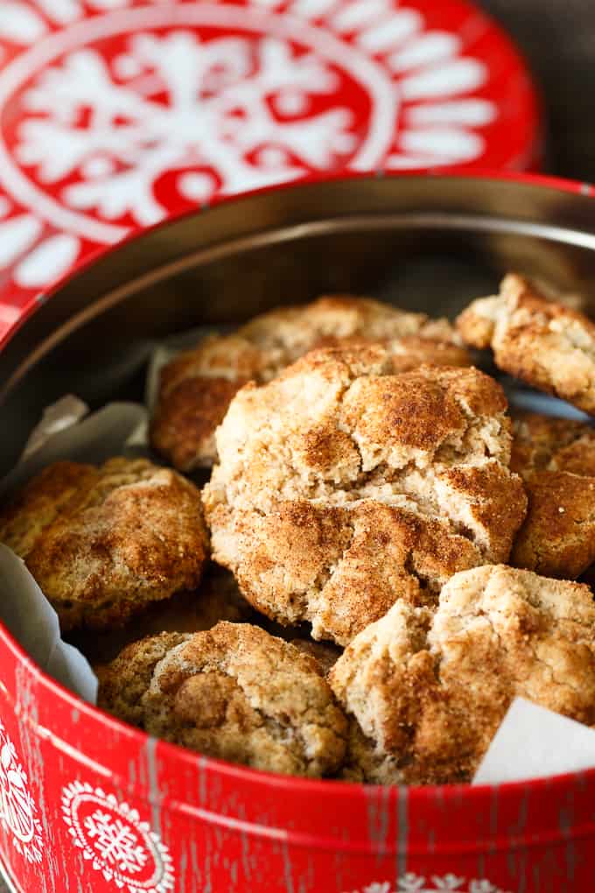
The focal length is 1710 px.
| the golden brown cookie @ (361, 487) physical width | 7.2 cm. |
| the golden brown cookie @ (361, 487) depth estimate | 39.5 cm. |
